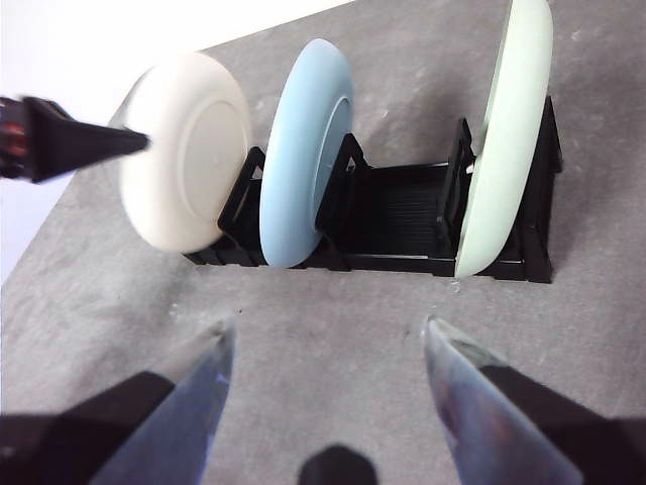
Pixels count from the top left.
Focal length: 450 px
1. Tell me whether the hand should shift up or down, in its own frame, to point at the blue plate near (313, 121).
Up
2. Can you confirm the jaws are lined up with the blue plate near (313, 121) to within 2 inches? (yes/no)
Yes
